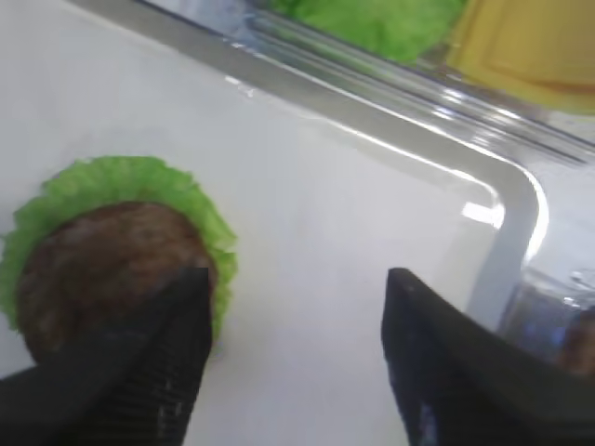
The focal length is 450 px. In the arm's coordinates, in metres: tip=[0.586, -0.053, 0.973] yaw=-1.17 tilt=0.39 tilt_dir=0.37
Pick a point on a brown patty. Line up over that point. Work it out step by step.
Brown patty: at (104, 260)
Spot straight below the gripper: (294, 256)
Error right in the image ≈ -0.084 m
Error up in the image ≈ 0.003 m
Image right, in the arm's axes = (cos(yaw), sin(yaw)) = (cos(-1.17), sin(-1.17)) = (0.390, -0.921)
Image up, in the arm's axes = (-sin(yaw), cos(yaw)) = (0.921, 0.390)
Move = error right · image right + error up · image up = -0.084 · (0.390, -0.921) + 0.003 · (0.921, 0.390) = (-0.030, 0.079) m
Goal = tip + move = (0.586, -0.053) + (-0.030, 0.079) = (0.556, 0.026) m
Length of the move = √((-0.030)² + 0.079²) = 0.085 m
Lined up to begin with (within 0.02 m)? 0.085 ≥ 0.02, so no
